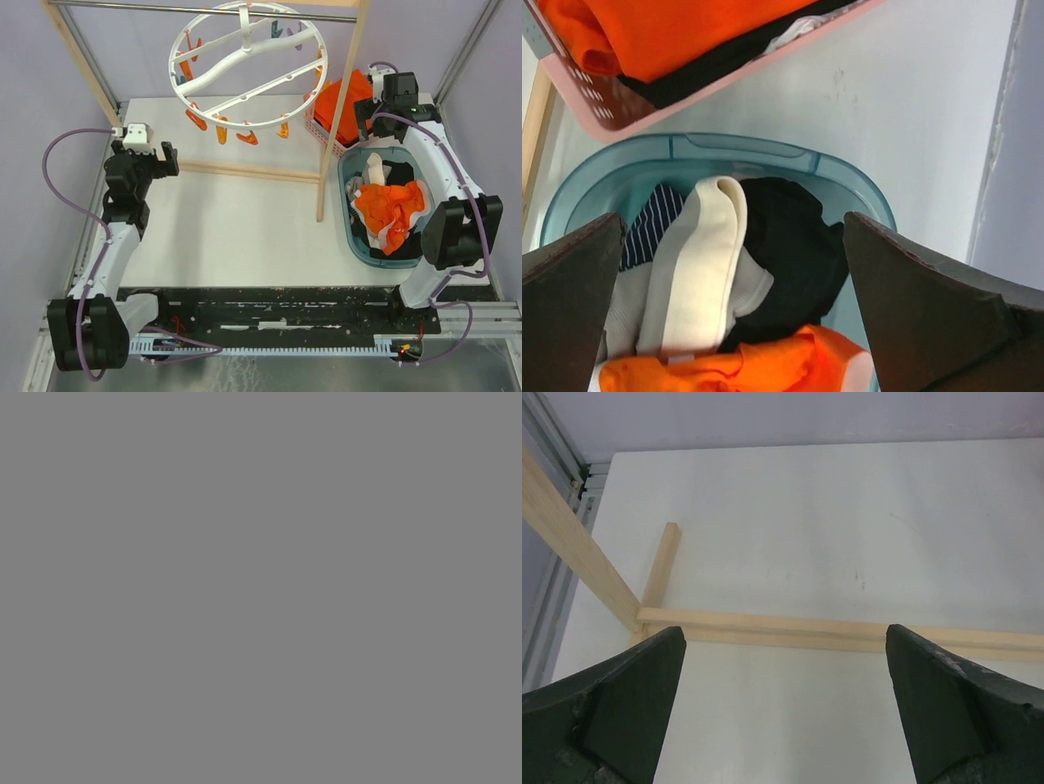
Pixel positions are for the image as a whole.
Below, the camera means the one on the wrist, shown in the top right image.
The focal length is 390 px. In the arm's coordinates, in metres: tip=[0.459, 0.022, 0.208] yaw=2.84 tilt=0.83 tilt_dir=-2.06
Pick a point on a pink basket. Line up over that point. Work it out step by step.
Pink basket: pixel (626, 106)
Where the gripper would land: (697, 186)
Offset right in the picture ≈ -0.050 m
Offset up in the picture ≈ 0.057 m
Picture right, in the arm's axes = (cos(yaw), sin(yaw)) = (cos(2.84), sin(2.84)) = (-0.955, 0.297)
Picture up, in the arm's axes = (-sin(yaw), cos(yaw)) = (-0.297, -0.955)
Move = offset right · picture right + offset up · picture up = -0.050 · (-0.955, 0.297) + 0.057 · (-0.297, -0.955) = (0.031, -0.069) m
Goal = tip + move = (0.459, 0.022) + (0.031, -0.069) = (0.490, -0.047) m
Distance to move = √(0.031² + (-0.069)²) = 0.076 m
Lined up to begin with (within 0.02 m)? 0.076 ≥ 0.02, so no
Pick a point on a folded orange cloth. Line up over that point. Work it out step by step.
Folded orange cloth: pixel (698, 2)
Where the gripper would land: (697, 186)
Offset right in the picture ≈ -0.001 m
Offset up in the picture ≈ 0.117 m
Picture right, in the arm's axes = (cos(yaw), sin(yaw)) = (cos(2.84), sin(2.84)) = (-0.955, 0.297)
Picture up, in the arm's axes = (-sin(yaw), cos(yaw)) = (-0.297, -0.955)
Move = offset right · picture right + offset up · picture up = -0.001 · (-0.955, 0.297) + 0.117 · (-0.297, -0.955) = (-0.034, -0.112) m
Goal = tip + move = (0.459, 0.022) + (-0.034, -0.112) = (0.425, -0.090) m
Distance to move = √((-0.034)² + (-0.112)²) = 0.117 m
Lined up to begin with (within 0.02 m)? 0.117 ≥ 0.02, so no
